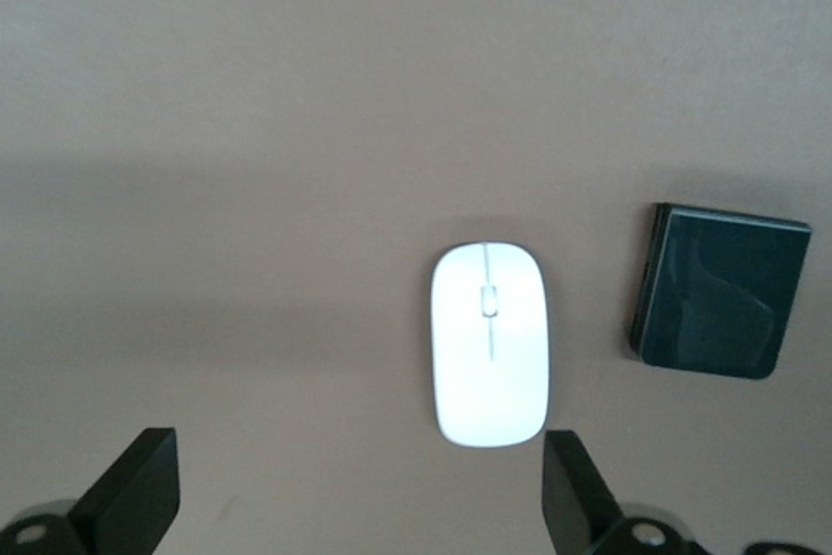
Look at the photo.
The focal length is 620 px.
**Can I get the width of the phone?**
It's about 3.0 inches across.

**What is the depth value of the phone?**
I'd estimate 12.5 inches.

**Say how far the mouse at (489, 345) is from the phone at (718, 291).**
Around 4.8 inches, point to point.

